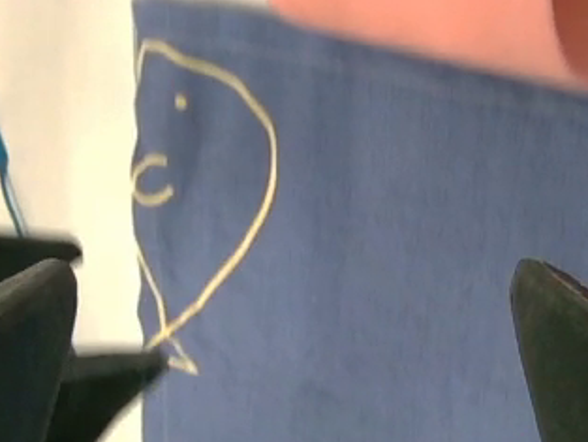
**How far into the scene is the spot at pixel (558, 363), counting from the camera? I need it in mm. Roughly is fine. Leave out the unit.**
124

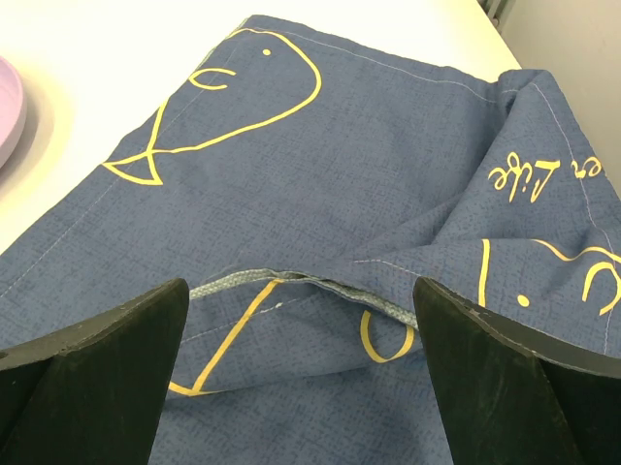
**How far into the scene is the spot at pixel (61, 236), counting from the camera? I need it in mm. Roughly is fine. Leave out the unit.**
238

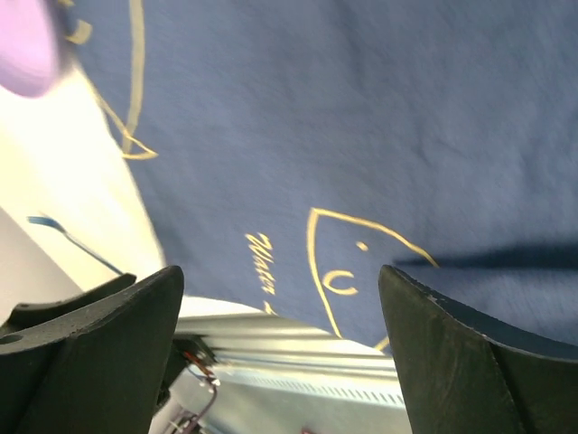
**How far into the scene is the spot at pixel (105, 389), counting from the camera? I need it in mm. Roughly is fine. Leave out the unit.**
83

